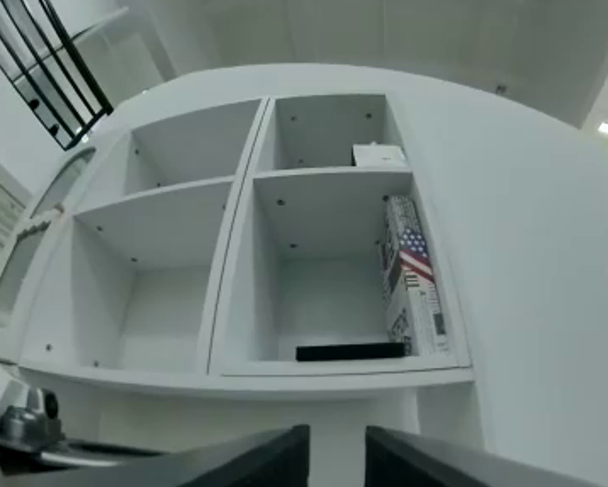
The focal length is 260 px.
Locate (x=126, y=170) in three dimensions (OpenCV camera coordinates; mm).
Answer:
(-482, -216, 657)

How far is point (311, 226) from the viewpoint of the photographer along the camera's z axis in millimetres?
510

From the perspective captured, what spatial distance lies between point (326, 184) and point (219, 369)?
1.043 feet

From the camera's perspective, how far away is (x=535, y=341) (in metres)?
0.388

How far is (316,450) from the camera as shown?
384mm

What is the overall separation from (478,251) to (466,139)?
20.90 inches

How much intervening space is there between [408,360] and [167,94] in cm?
186.5

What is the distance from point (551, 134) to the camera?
0.887 m

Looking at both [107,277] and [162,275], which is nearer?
[107,277]

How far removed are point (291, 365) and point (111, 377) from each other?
9.30 inches

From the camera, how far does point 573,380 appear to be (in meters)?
0.315

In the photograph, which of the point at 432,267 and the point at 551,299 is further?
the point at 551,299

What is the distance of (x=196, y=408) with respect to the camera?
46.0cm

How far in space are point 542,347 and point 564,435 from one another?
0.198m

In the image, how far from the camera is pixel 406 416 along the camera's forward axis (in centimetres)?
39.2

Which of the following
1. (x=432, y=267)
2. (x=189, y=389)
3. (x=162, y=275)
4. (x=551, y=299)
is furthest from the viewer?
(x=162, y=275)

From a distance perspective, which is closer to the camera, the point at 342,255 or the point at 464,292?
the point at 464,292

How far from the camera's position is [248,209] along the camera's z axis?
396 millimetres

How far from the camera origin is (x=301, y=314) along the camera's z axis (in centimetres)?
51.8

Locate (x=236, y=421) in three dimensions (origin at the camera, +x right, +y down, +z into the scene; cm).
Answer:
(-14.8, 35.1, 43.6)

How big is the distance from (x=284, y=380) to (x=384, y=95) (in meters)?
0.636

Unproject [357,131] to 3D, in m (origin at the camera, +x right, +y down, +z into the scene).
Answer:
(0.131, -0.295, 0.657)

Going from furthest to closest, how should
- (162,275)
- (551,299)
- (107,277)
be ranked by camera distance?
1. (162,275)
2. (107,277)
3. (551,299)
